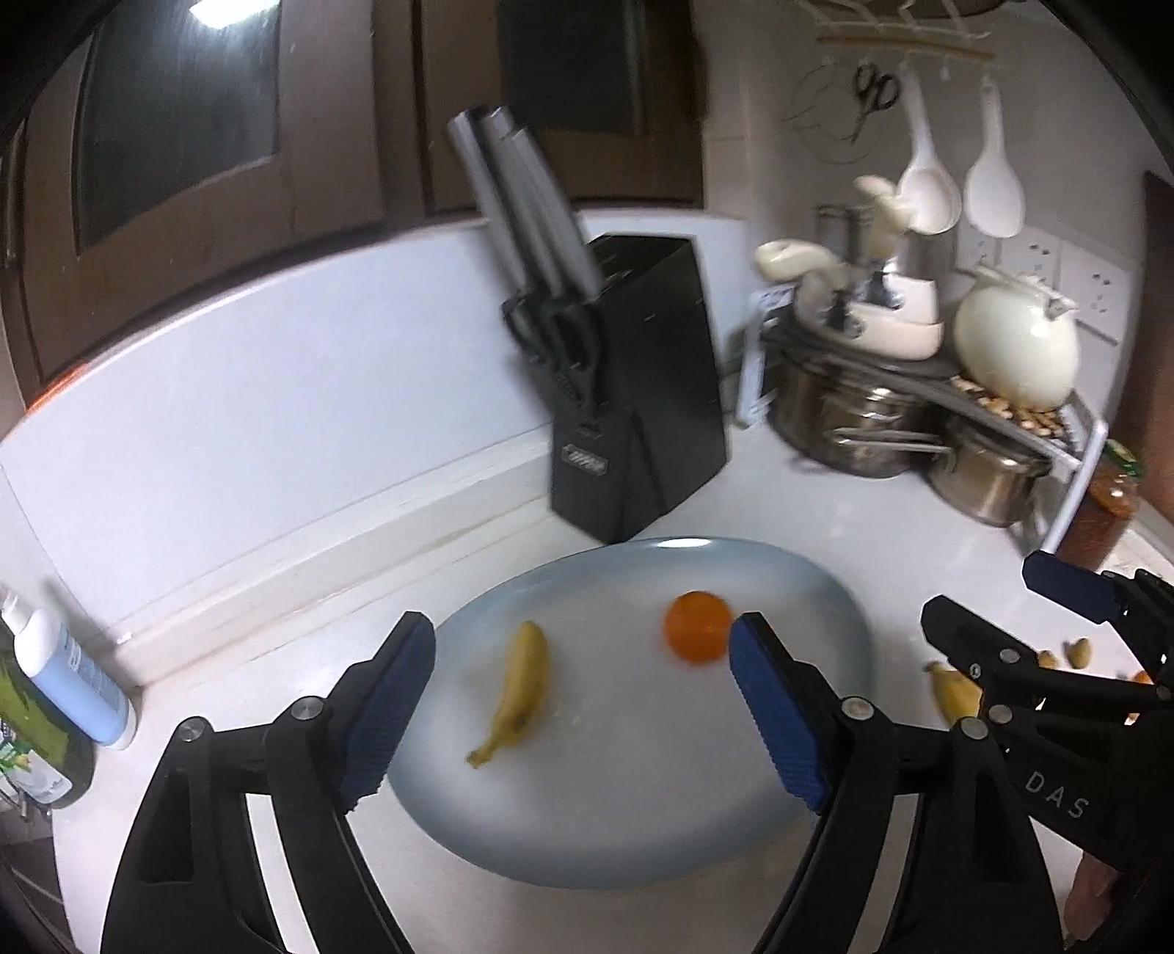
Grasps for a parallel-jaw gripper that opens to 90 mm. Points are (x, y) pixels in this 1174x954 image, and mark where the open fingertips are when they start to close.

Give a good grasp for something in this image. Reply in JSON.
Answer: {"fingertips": [[490, 691], [562, 712]]}

